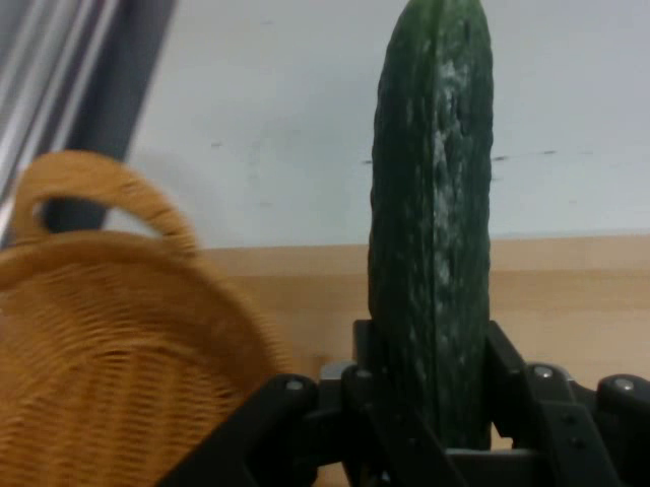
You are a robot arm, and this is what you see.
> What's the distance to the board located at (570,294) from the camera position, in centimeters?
It's about 33.4 centimeters away.
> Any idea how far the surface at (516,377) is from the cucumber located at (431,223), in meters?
I get 0.041 meters.
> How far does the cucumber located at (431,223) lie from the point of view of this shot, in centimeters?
It's about 15.1 centimeters away.
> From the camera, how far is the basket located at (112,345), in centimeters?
It's about 37.5 centimeters away.
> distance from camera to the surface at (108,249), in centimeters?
About 33.5 centimeters.
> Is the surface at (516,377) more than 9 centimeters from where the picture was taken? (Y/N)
Y
